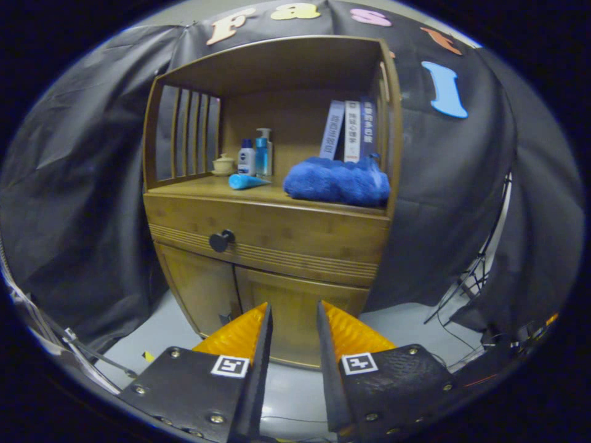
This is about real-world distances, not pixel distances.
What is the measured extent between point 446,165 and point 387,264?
506 millimetres

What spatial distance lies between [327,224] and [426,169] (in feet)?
1.701

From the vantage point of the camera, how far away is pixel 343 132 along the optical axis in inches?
17.19

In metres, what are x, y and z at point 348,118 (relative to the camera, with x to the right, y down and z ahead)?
(0.123, -0.281, 0.408)

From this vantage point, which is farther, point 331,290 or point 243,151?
point 243,151

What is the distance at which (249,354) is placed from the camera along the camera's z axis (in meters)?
0.073

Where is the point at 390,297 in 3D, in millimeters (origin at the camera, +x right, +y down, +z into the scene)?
(459, 415, 829)

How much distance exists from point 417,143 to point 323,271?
0.577 metres

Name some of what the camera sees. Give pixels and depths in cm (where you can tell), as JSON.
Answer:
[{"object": "wooden cabinet", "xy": [265, 246], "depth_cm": 35.4}, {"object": "fluffy blue cloth", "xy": [337, 181], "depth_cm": 29.0}, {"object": "blue tube", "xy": [247, 181], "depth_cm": 40.4}, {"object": "dark round knob", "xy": [220, 241], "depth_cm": 33.2}, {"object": "small cup", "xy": [224, 163], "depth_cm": 60.4}, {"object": "countertop", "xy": [217, 187]}]

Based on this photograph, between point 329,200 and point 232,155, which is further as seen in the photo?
point 232,155

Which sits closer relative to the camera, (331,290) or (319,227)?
(319,227)

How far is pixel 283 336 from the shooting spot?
0.459 metres

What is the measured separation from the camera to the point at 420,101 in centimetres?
47.1

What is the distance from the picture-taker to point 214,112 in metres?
0.602

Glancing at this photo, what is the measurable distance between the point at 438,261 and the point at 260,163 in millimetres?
844

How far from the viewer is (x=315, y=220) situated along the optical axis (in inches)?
12.29

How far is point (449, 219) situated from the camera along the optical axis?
60.9cm

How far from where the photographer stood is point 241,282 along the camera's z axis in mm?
409
